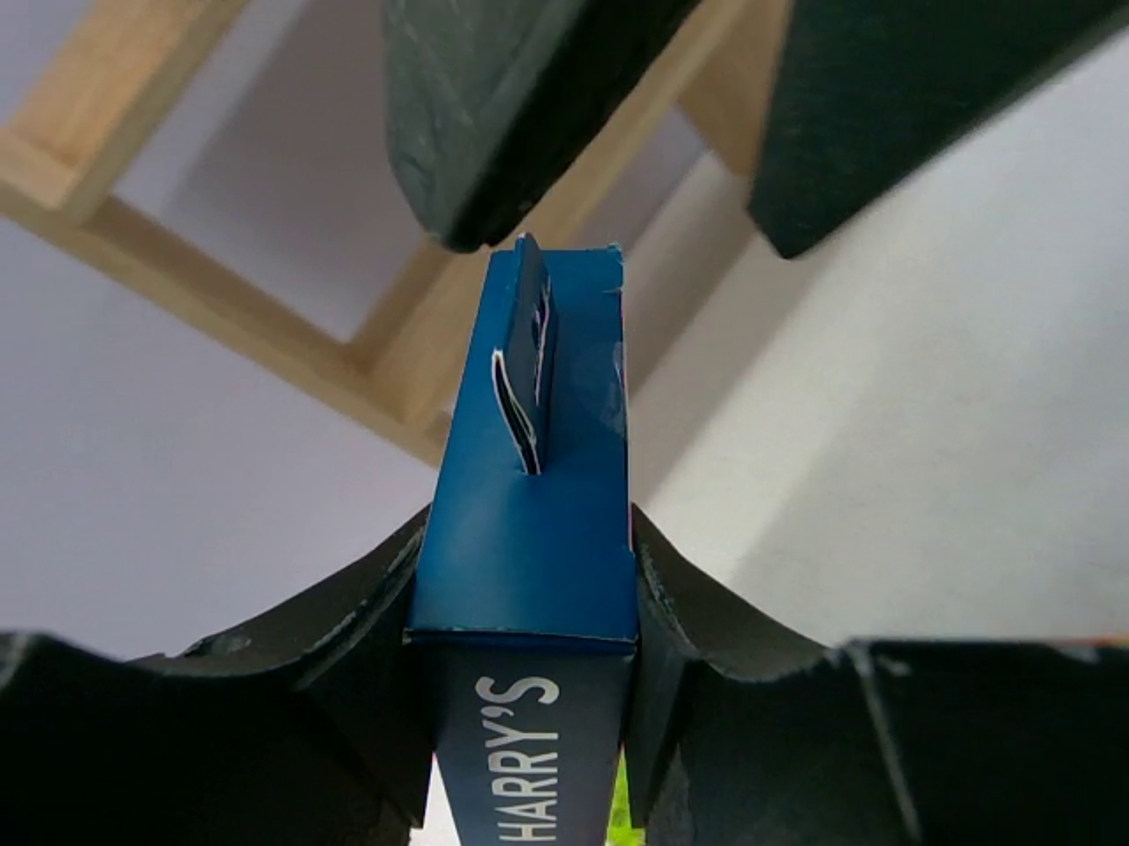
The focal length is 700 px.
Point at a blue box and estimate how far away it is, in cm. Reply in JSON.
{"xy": [523, 624], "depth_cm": 9.7}
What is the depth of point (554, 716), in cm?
10.9
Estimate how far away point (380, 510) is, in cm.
75.1
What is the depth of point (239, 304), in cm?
43.6
